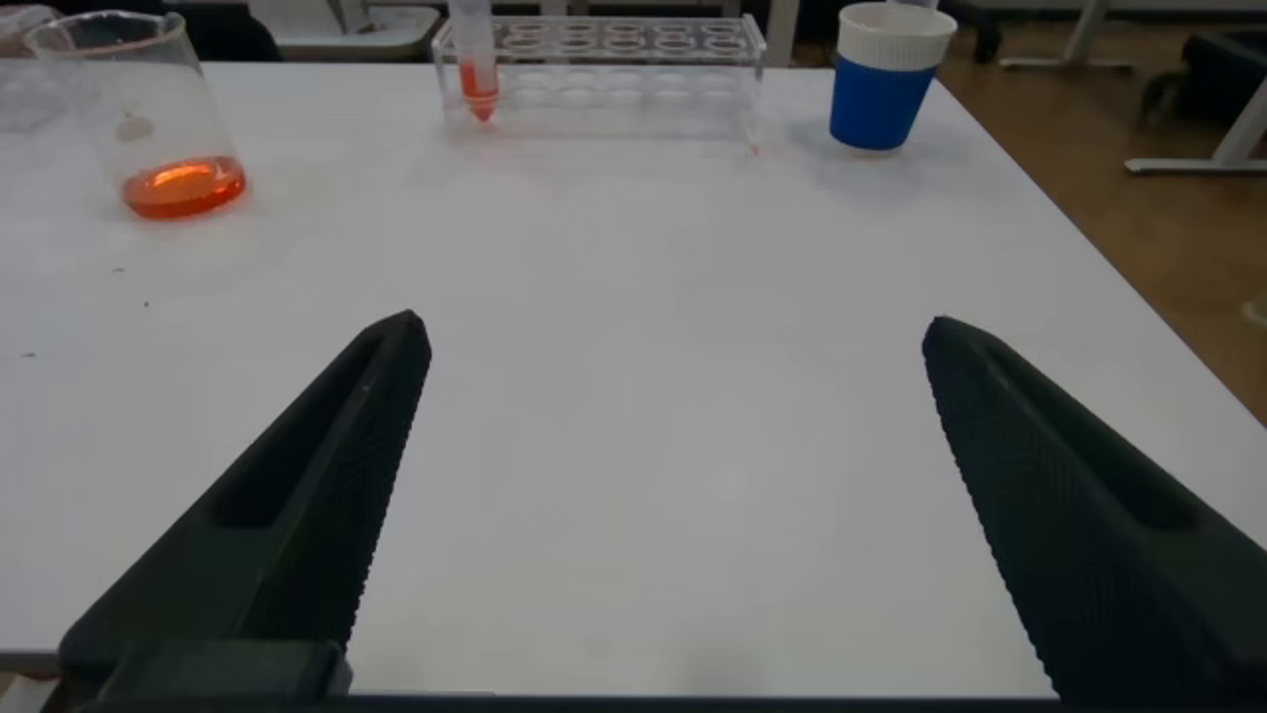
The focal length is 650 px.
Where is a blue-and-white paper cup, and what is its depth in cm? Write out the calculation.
Location: (895, 36)
Endpoints: (836, 72), (929, 81)
Span in pixels = sqrt((929 - 836)^2 + (81 - 72)^2) = 93 px
Actual span: about 6.3 cm
Depth = focal length * actual span / span in pixels = 650 * 6.3 / 93 = 44.0 cm
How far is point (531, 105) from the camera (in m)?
0.480
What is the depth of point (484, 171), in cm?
47.0
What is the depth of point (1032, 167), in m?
2.044
